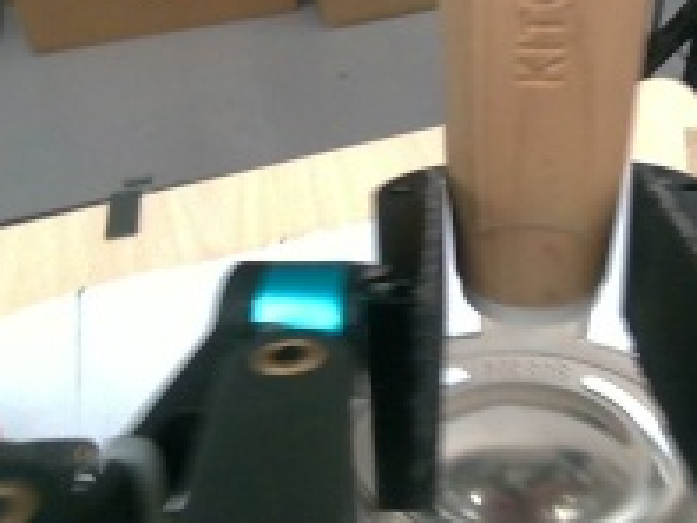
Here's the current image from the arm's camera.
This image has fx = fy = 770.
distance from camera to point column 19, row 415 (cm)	44.3
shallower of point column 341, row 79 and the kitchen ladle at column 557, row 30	kitchen ladle at column 557, row 30
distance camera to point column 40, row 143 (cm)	166.9
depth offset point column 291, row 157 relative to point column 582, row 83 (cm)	146.9
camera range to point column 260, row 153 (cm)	157.5
